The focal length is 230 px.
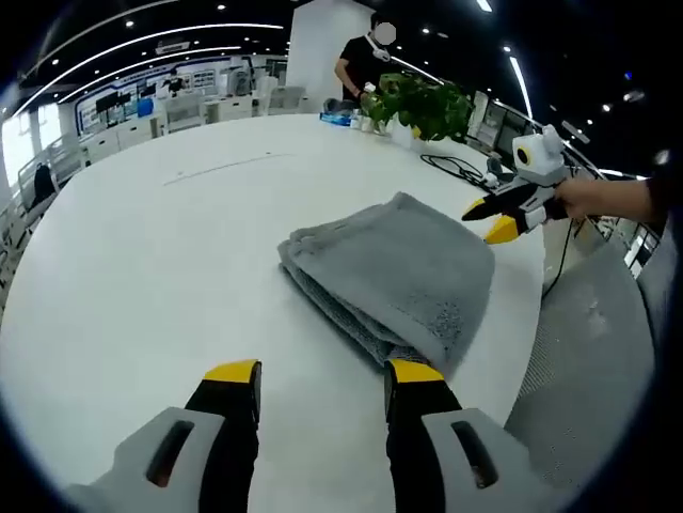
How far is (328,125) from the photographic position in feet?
2.65

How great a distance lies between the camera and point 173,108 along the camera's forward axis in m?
1.58

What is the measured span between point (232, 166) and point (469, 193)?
558mm

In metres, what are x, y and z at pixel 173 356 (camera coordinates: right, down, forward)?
(-0.123, 0.075, 0.131)

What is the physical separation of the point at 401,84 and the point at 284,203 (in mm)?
652

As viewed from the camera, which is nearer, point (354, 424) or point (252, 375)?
point (252, 375)

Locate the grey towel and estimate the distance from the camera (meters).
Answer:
(390,273), 0.172 meters

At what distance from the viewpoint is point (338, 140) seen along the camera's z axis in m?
0.62

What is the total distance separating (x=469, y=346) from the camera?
0.18m

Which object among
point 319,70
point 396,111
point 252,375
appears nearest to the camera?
point 252,375

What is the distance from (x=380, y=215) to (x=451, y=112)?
2.056 feet

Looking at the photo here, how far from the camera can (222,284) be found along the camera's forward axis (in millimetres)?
191

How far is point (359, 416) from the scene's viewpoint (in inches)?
4.97

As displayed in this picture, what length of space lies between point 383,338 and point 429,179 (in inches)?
19.01

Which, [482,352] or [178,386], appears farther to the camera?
[482,352]

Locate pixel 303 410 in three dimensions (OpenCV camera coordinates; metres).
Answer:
(-0.019, 0.101, 0.125)

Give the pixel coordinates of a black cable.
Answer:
(454,166)

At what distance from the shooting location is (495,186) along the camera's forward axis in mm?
578

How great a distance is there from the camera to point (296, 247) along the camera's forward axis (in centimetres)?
19.5

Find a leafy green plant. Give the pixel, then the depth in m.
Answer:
(416, 102), 0.565 m
